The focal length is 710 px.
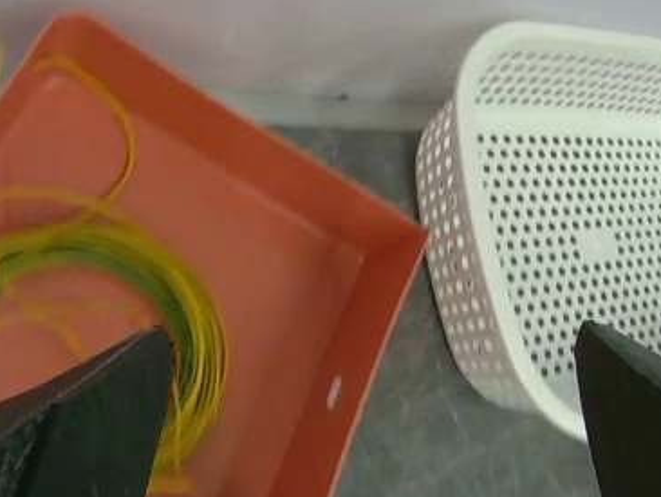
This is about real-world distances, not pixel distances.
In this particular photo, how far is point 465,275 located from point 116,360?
0.274 meters

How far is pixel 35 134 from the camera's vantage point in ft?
1.126

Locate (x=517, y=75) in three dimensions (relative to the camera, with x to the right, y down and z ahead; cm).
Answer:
(11.8, -10.9, 44.0)

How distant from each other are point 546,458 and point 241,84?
0.298 m

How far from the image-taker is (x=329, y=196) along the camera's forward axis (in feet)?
1.199

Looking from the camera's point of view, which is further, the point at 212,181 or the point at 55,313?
the point at 212,181

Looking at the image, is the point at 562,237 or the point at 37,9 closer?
the point at 37,9

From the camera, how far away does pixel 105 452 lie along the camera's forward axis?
0.115 m

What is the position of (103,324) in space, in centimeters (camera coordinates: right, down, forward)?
(-10.5, 3.5, 33.7)

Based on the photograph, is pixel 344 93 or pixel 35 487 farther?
pixel 344 93

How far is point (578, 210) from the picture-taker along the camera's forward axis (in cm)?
50.1

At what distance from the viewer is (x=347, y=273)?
0.403m

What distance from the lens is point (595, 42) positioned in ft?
1.390

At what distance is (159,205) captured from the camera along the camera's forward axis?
14.34 inches

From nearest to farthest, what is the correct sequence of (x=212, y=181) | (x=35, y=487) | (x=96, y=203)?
(x=35, y=487) → (x=96, y=203) → (x=212, y=181)

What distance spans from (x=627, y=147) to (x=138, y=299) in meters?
0.393

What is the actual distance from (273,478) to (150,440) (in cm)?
23.2

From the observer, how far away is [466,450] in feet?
1.357

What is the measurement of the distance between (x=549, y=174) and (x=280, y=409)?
0.259 metres

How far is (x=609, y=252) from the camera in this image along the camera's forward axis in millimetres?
503

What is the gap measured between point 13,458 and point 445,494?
349mm

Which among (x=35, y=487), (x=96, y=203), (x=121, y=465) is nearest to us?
(x=35, y=487)

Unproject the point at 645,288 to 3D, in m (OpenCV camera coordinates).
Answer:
(0.237, 0.030, 0.515)
